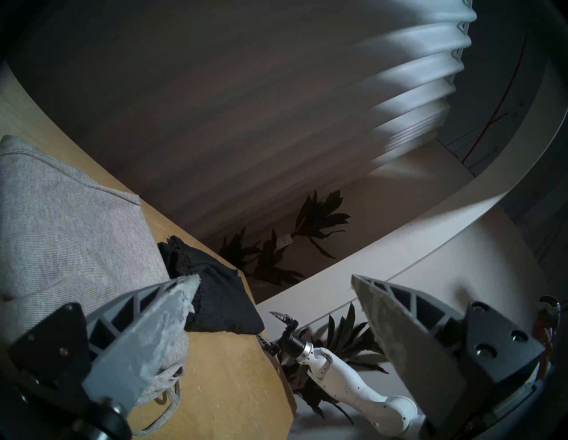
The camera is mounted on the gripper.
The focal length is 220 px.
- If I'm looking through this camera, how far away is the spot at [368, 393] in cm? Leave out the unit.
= 57
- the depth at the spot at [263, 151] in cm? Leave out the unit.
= 117
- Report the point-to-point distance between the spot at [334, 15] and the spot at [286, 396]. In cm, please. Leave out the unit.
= 147
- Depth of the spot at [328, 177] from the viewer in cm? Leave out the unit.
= 170
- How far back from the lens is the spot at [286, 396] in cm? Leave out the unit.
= 68
